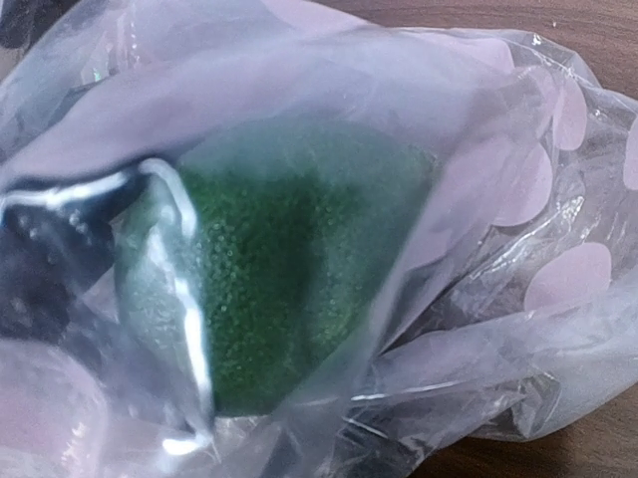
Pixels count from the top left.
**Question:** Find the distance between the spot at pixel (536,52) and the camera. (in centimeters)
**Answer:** 9.5

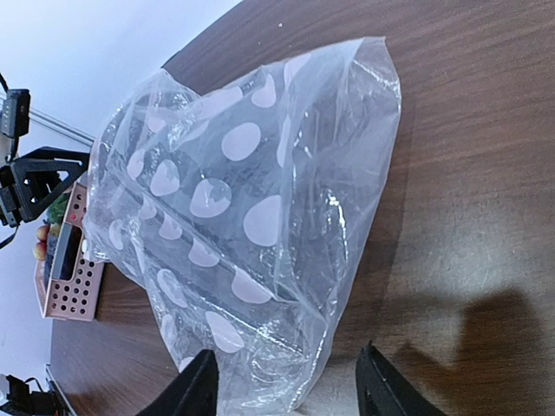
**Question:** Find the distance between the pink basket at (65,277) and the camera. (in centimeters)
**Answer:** 32.7

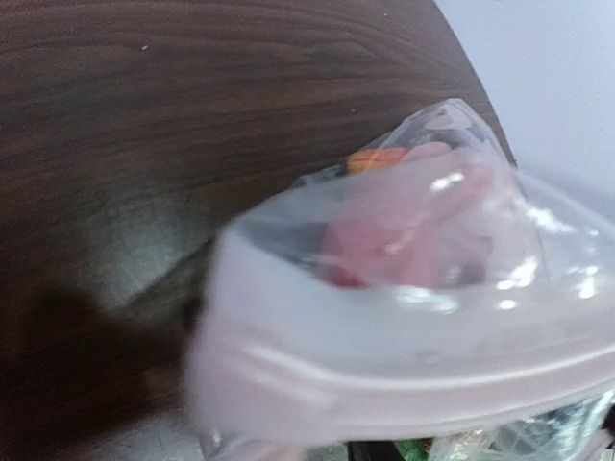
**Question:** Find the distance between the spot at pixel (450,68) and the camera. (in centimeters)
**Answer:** 36.7

